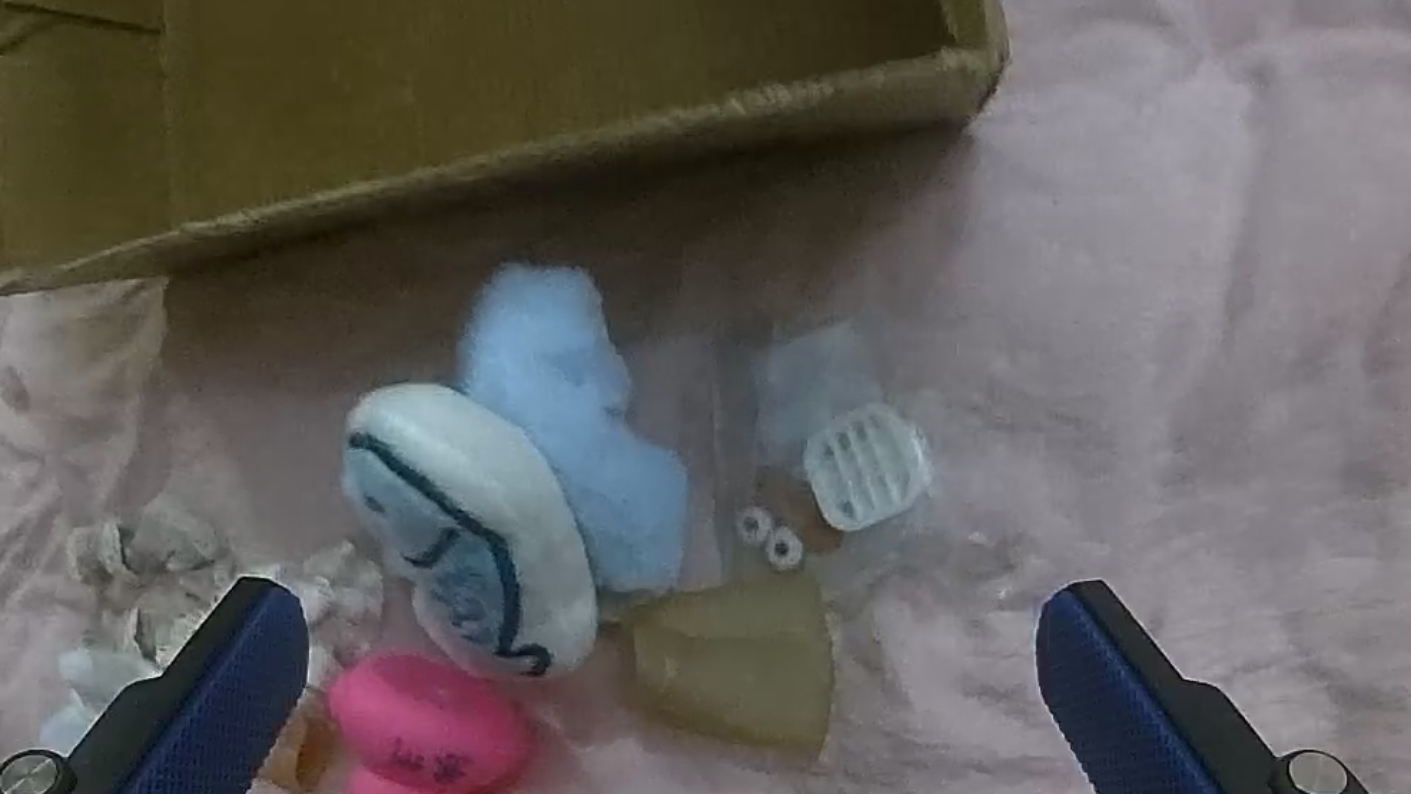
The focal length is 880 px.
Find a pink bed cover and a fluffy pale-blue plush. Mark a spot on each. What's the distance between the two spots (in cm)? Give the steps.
Pink bed cover: pixel (1364, 286), depth ≈ 14.9 cm
Fluffy pale-blue plush: pixel (544, 364), depth ≈ 15.5 cm
Gap across the image ≈ 17.4 cm
Depth gap = 15.5 − 14.9 = 0.6 cm
Straight-line distance = √(gap across the image² + depth gap²) = √(17.4² + 0.6²) = 17.4 cm
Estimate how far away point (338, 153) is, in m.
0.262
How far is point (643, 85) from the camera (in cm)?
23.2
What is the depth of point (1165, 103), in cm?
18.8
